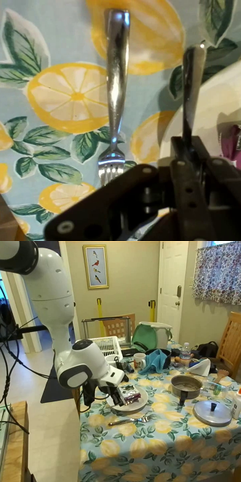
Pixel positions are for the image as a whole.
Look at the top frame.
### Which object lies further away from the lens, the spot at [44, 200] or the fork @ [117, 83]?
the spot at [44, 200]

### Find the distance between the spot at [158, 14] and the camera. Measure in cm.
17.5 centimeters

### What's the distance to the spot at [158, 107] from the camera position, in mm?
231 millimeters

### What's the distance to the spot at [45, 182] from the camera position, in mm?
288 millimeters

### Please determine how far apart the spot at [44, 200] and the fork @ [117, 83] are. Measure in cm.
19.2 centimeters

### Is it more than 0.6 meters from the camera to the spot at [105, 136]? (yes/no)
no

